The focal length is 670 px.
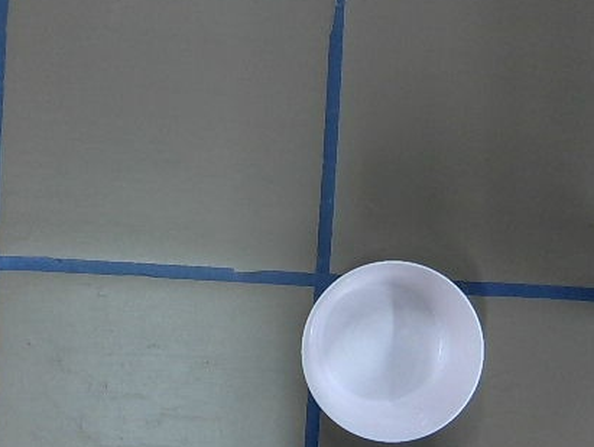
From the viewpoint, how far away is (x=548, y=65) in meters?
0.488

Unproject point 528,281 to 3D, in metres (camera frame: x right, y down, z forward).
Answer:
(0.166, 0.042, 0.486)

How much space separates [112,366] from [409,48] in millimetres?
312

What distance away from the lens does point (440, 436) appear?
1.578 feet

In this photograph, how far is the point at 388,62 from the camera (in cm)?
48.4

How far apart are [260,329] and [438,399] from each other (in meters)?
0.132

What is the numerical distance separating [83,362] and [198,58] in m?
0.233

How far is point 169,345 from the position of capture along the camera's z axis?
1.559 feet

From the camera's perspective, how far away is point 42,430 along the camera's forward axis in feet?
1.544

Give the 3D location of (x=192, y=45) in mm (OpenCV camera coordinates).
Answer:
(-74, -126, 480)

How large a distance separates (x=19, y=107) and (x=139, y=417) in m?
0.238

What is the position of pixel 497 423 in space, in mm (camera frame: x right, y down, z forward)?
(145, 144, 483)

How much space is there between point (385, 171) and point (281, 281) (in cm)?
10.8

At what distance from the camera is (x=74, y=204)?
47.4 centimetres

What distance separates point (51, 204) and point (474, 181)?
11.95 inches

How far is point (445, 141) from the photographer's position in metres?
0.485

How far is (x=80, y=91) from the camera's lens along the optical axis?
0.476m

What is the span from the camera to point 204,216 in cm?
47.8
